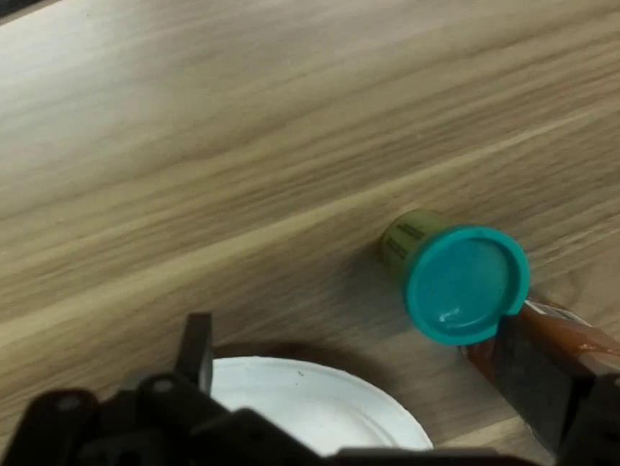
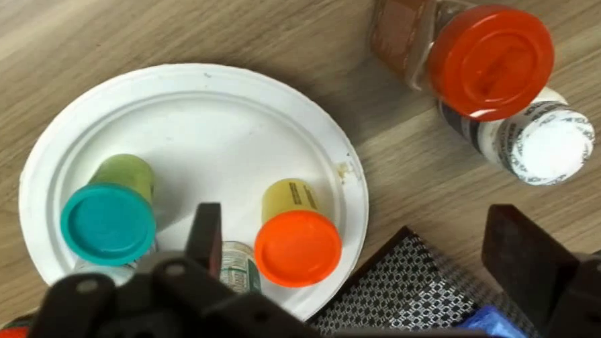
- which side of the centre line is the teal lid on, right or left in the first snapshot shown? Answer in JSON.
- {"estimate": "right"}
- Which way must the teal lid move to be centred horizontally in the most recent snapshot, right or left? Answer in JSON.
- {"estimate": "right"}
